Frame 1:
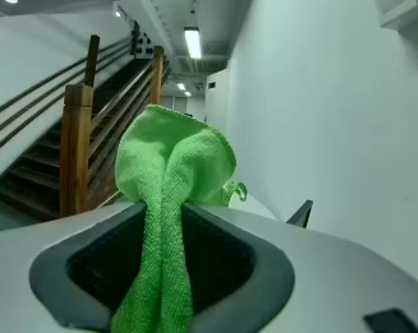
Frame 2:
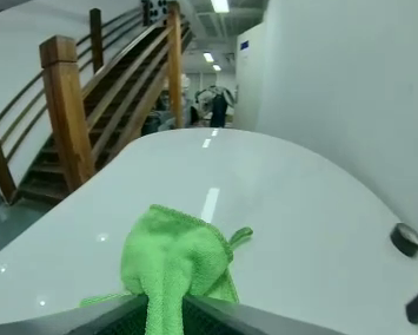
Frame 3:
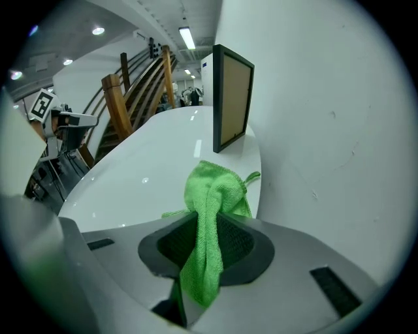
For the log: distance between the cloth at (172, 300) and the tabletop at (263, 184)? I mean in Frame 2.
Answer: about 0.24 m
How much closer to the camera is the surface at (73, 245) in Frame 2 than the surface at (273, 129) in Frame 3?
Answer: 0.09 m
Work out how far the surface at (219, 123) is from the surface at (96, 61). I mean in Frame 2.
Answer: about 2.48 m
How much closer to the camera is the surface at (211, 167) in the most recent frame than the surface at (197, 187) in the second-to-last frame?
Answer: 0.13 m
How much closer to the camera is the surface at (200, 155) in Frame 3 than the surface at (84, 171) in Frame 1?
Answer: 1.06 m
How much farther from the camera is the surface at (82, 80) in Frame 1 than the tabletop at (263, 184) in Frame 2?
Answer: 2.34 m
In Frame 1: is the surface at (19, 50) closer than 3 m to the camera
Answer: yes
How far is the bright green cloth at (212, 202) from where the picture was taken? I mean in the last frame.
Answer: about 0.11 m
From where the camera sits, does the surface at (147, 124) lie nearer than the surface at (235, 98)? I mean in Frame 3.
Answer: no
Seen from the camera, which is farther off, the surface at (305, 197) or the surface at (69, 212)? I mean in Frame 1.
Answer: the surface at (69, 212)
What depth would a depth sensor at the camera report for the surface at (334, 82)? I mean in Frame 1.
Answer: about 0.45 m
